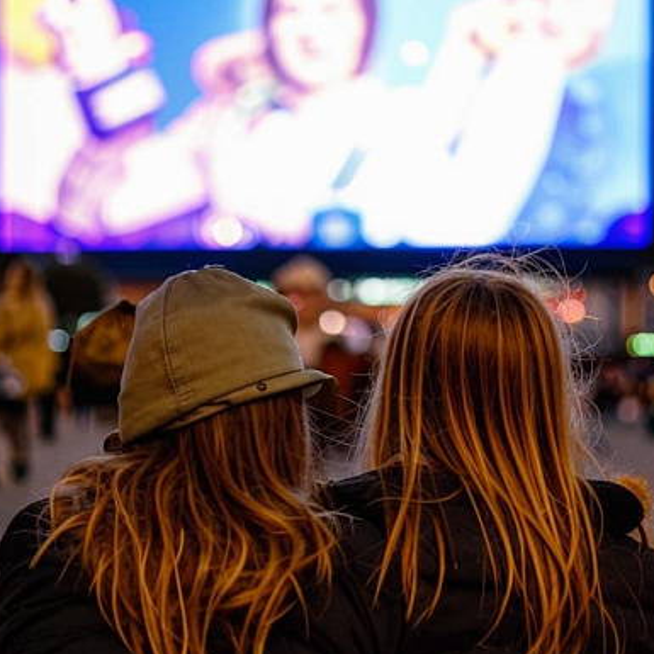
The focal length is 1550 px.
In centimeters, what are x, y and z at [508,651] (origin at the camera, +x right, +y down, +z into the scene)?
(24, 43, 206)

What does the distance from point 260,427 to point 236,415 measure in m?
0.04

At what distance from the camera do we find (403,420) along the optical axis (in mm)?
2211

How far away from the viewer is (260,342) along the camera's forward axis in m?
2.18

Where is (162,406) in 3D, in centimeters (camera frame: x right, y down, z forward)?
(-23, 11, 214)

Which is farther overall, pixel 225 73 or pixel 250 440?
pixel 225 73

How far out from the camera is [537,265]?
2806 millimetres

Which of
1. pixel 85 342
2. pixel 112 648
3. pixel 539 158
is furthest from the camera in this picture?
pixel 539 158

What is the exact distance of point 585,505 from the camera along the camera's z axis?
2.17 m

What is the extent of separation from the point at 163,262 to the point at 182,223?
465cm

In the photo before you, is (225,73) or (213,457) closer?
(213,457)

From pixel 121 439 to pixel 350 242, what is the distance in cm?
2590

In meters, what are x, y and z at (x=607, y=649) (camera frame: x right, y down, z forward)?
(0.38, 0.44, 2.10)

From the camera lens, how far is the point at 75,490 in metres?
2.20

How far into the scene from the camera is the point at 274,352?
7.17ft

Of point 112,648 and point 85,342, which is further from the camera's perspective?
point 85,342

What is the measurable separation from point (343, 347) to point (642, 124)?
1632 cm

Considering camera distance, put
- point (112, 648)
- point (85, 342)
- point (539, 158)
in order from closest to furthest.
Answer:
point (112, 648)
point (85, 342)
point (539, 158)

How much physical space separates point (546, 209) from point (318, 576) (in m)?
26.4

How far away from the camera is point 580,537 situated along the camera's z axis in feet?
7.00

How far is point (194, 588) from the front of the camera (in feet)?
6.68

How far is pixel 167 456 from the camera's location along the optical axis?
7.21 feet

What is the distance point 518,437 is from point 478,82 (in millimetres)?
25982
